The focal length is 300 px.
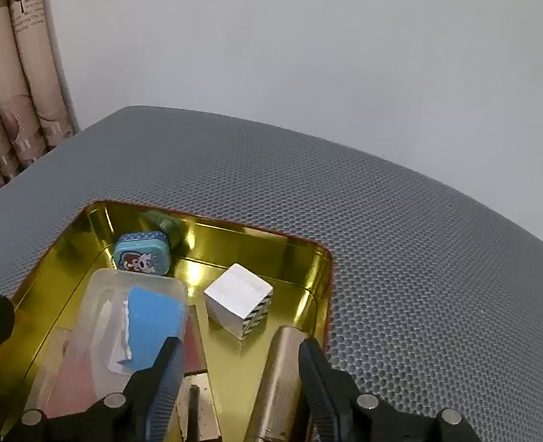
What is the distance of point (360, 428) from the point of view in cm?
6.1

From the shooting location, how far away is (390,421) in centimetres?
5.9

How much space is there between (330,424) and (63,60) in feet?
2.724

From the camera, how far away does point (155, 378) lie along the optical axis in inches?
2.99

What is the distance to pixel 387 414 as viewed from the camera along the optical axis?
0.063 metres

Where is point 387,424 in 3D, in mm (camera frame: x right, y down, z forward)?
(32, 51, 59)

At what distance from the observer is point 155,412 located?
6.4cm

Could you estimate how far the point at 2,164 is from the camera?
1.689 feet

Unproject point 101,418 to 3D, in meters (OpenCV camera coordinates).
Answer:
(-0.043, 0.049, 0.053)

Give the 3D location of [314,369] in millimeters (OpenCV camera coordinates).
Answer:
(16, 49, 89)

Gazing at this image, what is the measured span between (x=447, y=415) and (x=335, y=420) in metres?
0.034

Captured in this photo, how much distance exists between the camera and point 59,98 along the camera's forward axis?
57.5 cm

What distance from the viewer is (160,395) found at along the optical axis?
0.233 feet

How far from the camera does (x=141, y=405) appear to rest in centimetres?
6.2
